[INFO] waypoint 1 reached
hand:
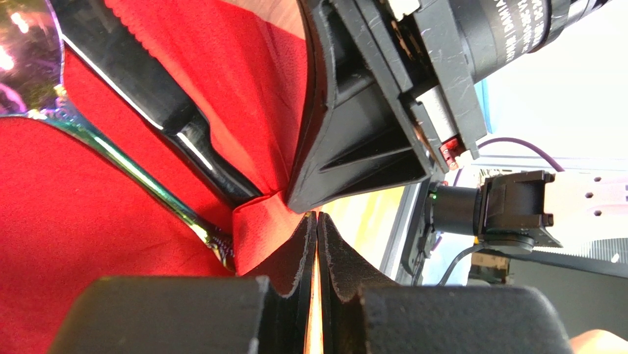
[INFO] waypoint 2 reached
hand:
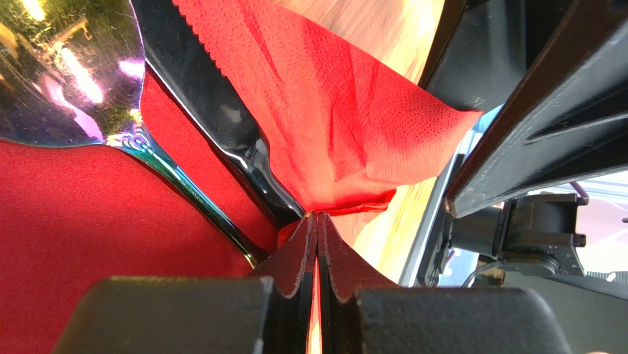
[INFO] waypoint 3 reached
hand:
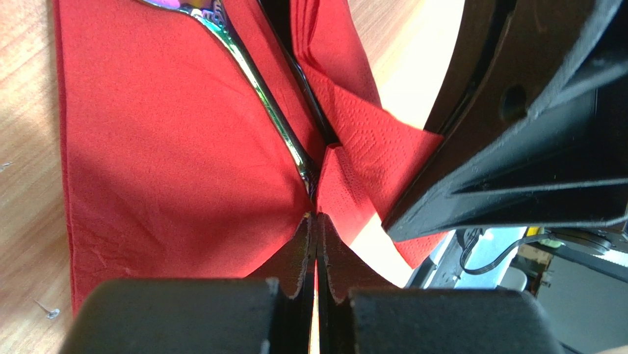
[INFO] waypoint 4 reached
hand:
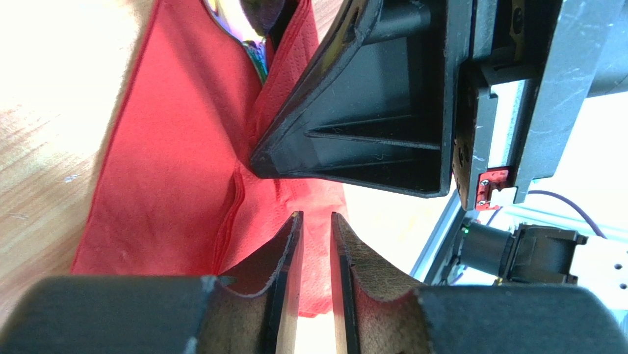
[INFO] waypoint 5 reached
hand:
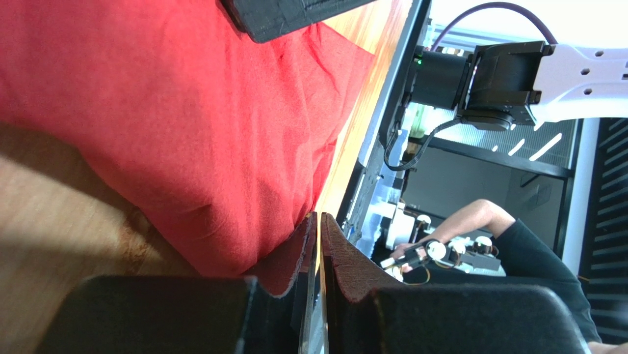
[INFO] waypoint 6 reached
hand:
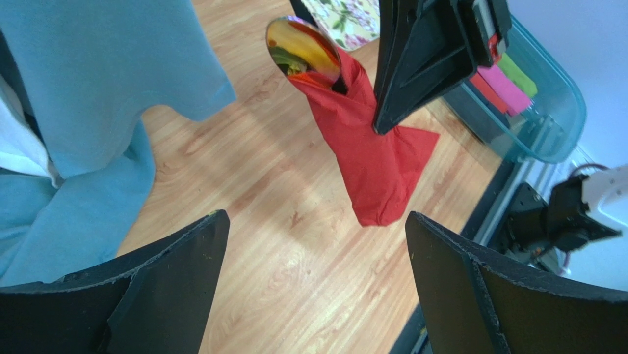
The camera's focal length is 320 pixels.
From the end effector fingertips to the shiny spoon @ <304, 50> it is 124 mm.
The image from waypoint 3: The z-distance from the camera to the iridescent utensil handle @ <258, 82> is 112 mm.
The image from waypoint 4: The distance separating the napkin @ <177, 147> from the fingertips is 68 mm.
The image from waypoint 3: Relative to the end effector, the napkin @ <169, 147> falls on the left.
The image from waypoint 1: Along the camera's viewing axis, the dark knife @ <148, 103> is 114 mm out.
